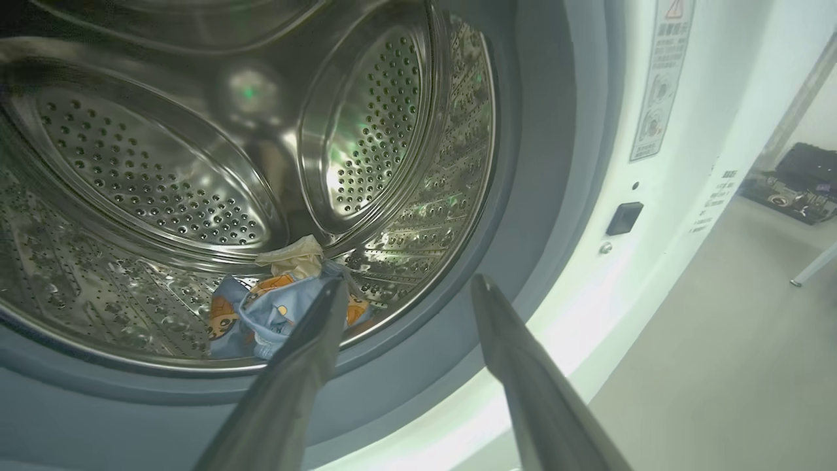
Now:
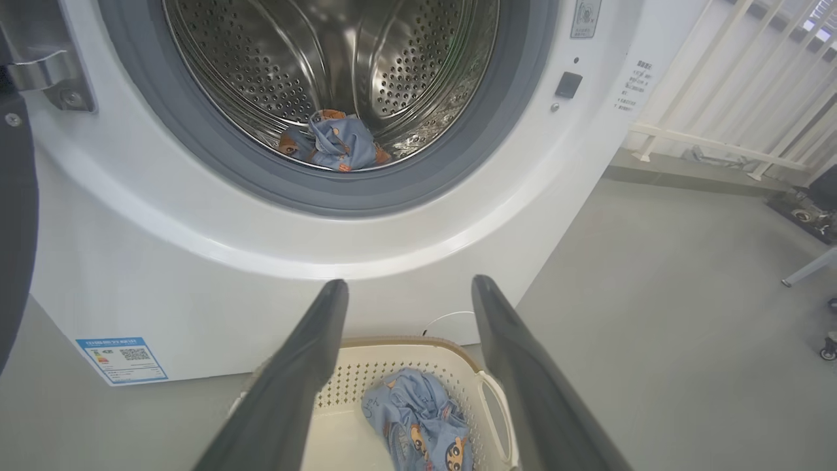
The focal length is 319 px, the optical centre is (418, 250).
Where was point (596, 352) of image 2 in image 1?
[651, 446]
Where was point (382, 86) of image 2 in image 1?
[339, 184]
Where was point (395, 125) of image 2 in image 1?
[362, 224]
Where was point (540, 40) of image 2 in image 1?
[590, 180]
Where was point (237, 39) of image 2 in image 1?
[141, 168]
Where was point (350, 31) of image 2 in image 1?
[289, 134]
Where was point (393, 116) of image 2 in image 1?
[358, 214]
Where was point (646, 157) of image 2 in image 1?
hidden
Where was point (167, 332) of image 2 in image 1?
out of view
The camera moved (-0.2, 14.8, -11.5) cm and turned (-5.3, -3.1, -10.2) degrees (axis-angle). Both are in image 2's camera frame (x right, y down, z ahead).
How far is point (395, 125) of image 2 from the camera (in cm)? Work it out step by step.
In image 1: (362, 224)
Lens distortion: small
Without the rotation = (362, 224) rotated by (5.3, 3.1, 10.2) degrees = (387, 186)
Parallax in y = 186 - 125 = 61 px
Pixels from centre = 186 - 250 = -64 px
Depth = (focal length * move down - pixels from centre * move ahead) / parallax = (319 * 14.8 - (-64) * (-11.5)) / 61 = (4721.2 - 736) / 61 = 3985.2 / 61 = 65.3 cm
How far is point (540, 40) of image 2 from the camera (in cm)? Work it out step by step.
In image 1: (590, 180)
Lens distortion: small
Without the rotation = (590, 180) rotated by (5.3, 3.1, 10.2) degrees = (630, 181)
Parallax in y = 181 - 40 = 141 px
Pixels from centre = 181 - 250 = -69 px
Depth = (focal length * move down - pixels from centre * move ahead) / parallax = (319 * 14.8 - (-69) * (-11.5)) / 141 = (4721.2 - 793.5) / 141 = 3927.7 / 141 = 27.9 cm
